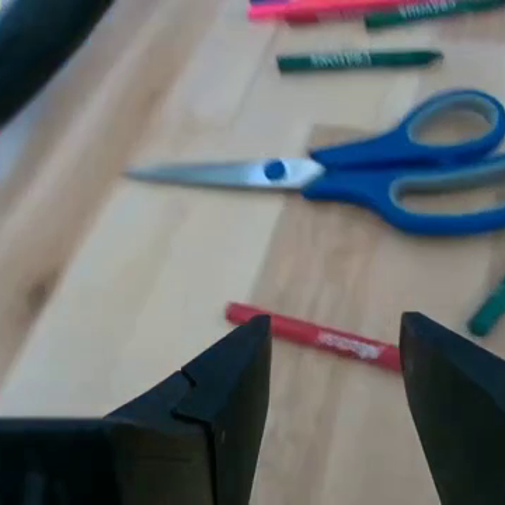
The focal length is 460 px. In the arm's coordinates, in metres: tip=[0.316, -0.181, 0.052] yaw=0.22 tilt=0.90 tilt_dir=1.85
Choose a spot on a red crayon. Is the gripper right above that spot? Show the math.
Red crayon: pixel (314, 338)
Spot straight below the gripper: (337, 399)
Offset right in the picture ≈ -0.007 m
Offset up in the picture ≈ 0.022 m
Picture right, in the arm's axes = (cos(yaw), sin(yaw)) = (cos(0.22), sin(0.22)) = (0.976, 0.218)
Picture up, in the arm's axes = (-sin(yaw), cos(yaw)) = (-0.218, 0.976)
Move = offset right × picture right + offset up × picture up = -0.007 × (0.976, 0.218) + 0.022 × (-0.218, 0.976) = (-0.012, 0.020) m
Target = tip + move = (0.316, -0.181) + (-0.012, 0.020) = (0.304, -0.161) m
Length of the move = √((-0.012)² + 0.020²) = 0.023 m
Lined up (within 0.02 m)? 0.023 ≥ 0.02, so no
